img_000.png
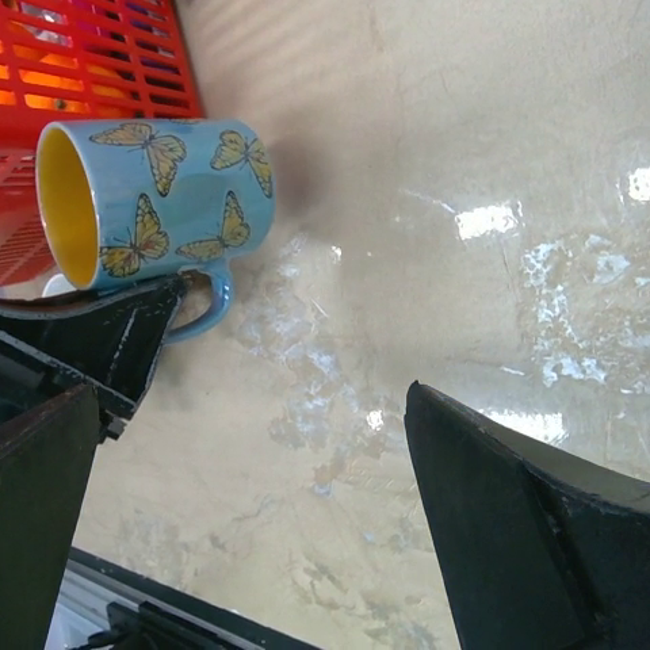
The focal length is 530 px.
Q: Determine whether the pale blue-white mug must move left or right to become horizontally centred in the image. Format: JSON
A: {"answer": "right"}
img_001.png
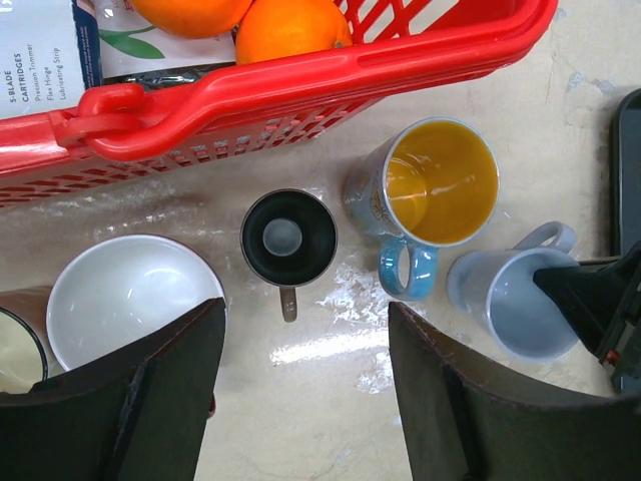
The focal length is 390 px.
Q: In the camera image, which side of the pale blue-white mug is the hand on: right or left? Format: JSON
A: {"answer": "left"}
